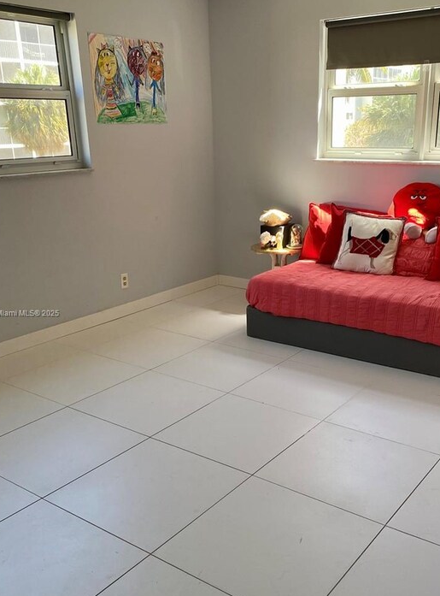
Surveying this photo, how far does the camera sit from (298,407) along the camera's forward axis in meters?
2.93

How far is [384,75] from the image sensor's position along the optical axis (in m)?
4.16

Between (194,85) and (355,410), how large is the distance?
10.4 feet

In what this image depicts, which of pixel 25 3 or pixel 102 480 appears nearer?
pixel 102 480

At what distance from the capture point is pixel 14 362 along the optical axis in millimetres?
3626

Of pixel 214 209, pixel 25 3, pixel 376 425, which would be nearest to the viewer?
pixel 376 425

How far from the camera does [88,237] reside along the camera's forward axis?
415 cm

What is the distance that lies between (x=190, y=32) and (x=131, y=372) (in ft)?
9.54

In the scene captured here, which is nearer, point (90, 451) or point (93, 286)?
point (90, 451)

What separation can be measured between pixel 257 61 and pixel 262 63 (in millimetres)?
52

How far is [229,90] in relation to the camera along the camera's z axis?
4.89 metres

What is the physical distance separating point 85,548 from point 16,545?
25 cm

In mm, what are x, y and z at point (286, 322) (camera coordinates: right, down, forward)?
(436, 163, 3741)

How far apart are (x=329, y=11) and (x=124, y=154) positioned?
1805mm

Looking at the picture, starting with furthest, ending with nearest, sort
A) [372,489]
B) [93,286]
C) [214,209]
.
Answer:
[214,209]
[93,286]
[372,489]

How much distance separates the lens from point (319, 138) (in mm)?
4494

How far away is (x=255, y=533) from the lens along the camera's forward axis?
2028 mm

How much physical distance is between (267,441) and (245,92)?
3209mm

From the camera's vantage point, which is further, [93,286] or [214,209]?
[214,209]

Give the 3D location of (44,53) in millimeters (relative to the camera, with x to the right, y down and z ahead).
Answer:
(-1155, -1610, 3817)

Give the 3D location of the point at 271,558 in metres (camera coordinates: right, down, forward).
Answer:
(0.17, 0.88, 1.90)

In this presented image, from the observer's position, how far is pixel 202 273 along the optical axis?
206 inches

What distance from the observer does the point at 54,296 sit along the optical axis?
157 inches
